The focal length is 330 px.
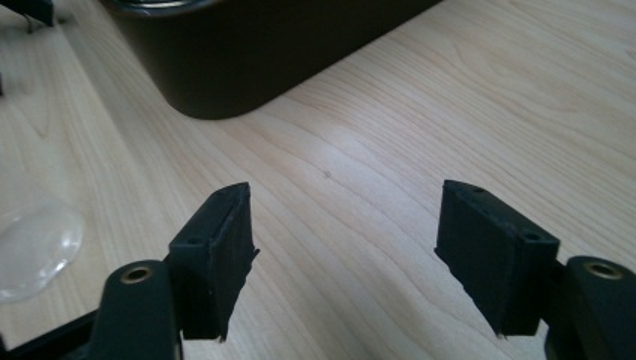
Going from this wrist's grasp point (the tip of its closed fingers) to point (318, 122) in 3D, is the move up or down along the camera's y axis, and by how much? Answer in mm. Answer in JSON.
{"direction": "up", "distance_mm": 38}

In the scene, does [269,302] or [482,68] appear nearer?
[269,302]

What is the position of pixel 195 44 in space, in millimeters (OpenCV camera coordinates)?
(-54, -61, 145)

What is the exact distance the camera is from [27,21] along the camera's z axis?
26.6 centimetres

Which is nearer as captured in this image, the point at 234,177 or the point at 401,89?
the point at 234,177

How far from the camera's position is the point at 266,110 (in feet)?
0.61

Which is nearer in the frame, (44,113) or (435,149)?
(435,149)

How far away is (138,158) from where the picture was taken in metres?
0.18

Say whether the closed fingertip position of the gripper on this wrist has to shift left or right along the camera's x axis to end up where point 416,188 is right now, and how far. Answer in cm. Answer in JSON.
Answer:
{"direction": "right", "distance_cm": 3.7}

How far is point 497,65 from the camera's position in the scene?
0.620 ft

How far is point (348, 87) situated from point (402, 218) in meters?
0.09

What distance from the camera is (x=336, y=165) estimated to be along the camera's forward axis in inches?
6.35

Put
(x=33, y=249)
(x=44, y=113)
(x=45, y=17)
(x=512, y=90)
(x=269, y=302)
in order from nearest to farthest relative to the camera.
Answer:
(x=269, y=302), (x=33, y=249), (x=512, y=90), (x=44, y=113), (x=45, y=17)

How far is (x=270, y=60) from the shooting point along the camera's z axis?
170 mm

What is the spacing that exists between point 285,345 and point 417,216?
75 millimetres

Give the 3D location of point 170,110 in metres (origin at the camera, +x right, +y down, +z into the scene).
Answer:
(-0.088, -0.041, 0.194)

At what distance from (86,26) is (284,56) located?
19.0 cm

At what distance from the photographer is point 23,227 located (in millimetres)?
159

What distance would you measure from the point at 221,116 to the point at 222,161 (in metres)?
0.03

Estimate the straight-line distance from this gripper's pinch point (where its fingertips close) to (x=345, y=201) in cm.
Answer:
3.8

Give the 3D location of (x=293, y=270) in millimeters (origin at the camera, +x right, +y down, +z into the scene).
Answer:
(-10, 38, 135)

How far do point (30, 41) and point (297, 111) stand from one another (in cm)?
23.2

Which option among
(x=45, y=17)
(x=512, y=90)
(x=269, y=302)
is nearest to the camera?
(x=269, y=302)

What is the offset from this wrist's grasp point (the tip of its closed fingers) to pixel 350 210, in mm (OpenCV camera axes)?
(6, 7, 35)

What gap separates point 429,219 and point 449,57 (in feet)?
0.36

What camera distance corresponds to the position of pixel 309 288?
0.428ft

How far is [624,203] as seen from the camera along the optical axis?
5.40 inches
